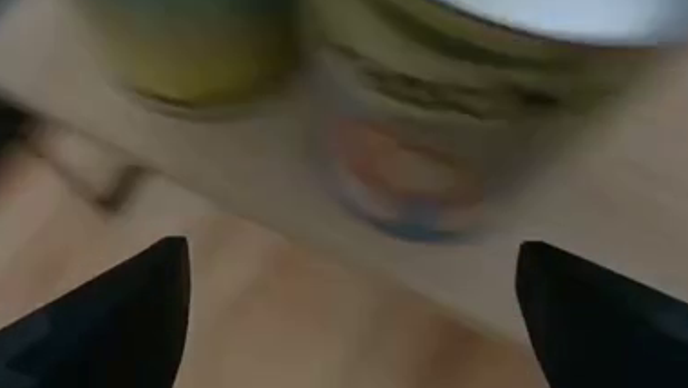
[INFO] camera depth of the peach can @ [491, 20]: 0.071 m
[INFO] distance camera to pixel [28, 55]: 0.170 m
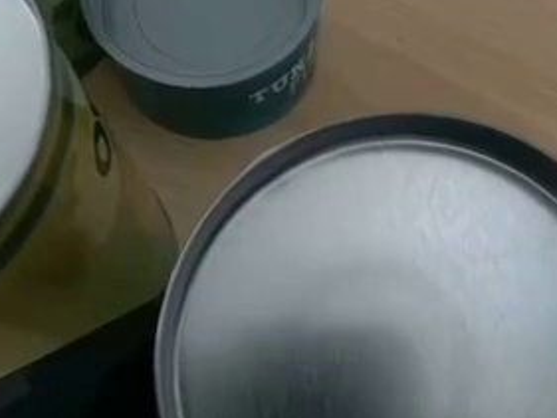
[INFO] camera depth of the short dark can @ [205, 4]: 0.185 m
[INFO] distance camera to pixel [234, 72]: 0.178 m
